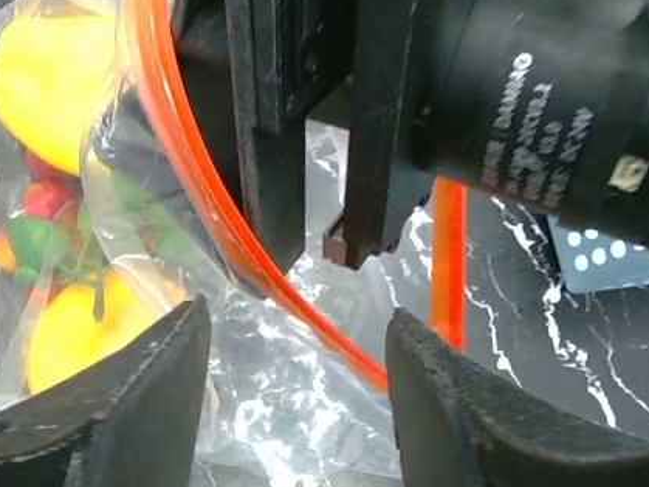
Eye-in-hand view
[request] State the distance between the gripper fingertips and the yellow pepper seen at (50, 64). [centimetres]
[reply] Approximately 17.9 centimetres
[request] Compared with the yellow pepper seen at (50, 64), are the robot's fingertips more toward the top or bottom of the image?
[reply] Bottom
